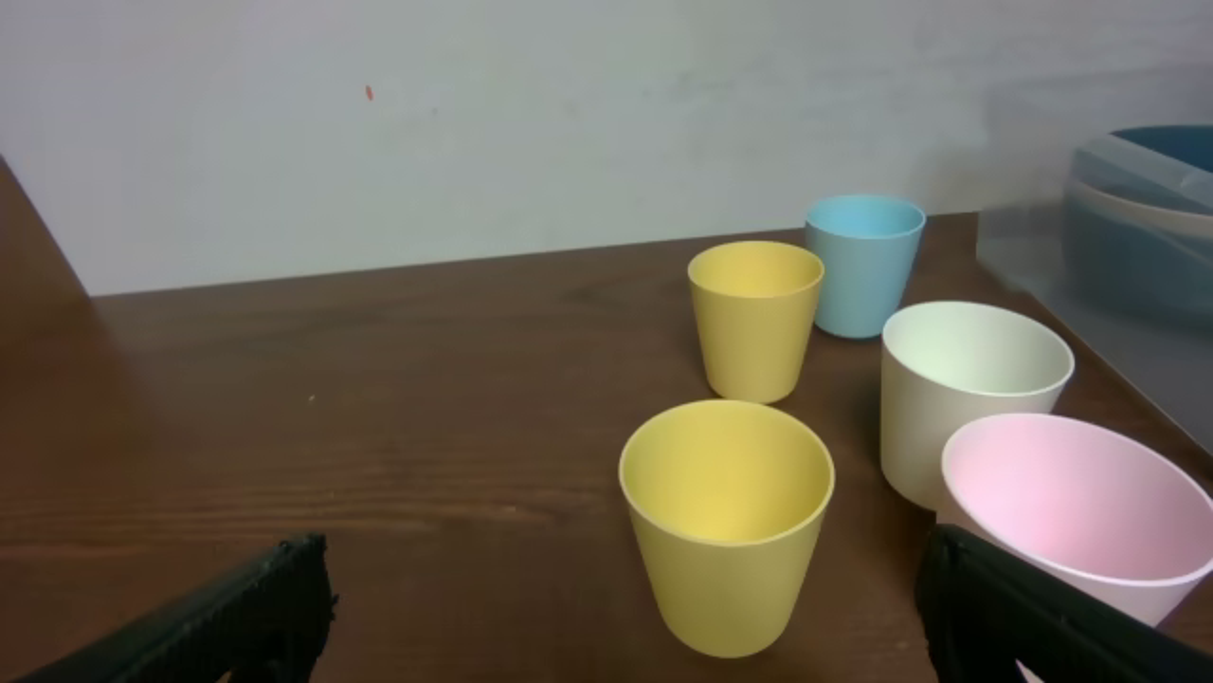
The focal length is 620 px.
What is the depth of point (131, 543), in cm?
33.0
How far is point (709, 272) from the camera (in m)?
0.379
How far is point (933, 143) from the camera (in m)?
0.559
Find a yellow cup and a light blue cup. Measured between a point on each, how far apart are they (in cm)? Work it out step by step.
Yellow cup: at (726, 465), depth ~ 26.7 cm
Light blue cup: at (865, 296), depth ~ 40.8 cm
Gap in the image plane ~ 14.5 cm
Depth gap = 40.8 - 26.7 = 14.1 cm
Straight-line distance = sqrt(gap in the image plane**2 + depth gap**2) = sqrt(14.5**2 + 14.1**2) = 20.2 cm
